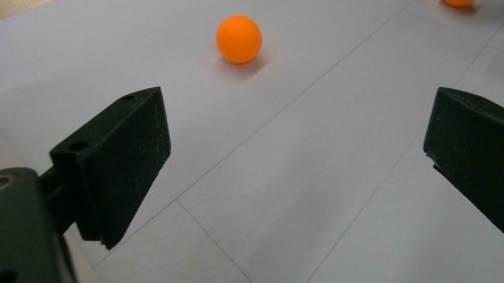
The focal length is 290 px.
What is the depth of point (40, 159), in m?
0.19
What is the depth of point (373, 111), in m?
0.23
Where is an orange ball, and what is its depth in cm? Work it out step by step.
Location: (238, 34)
Edge pixels: (238, 16), (238, 63)
Apparent size = 63 - 16 = 47 px
True size ≈ 3.9 cm
Distance = focal length · true size / apparent size = 290 · 3.9 / 47 = 24.1 cm
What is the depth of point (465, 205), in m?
0.18
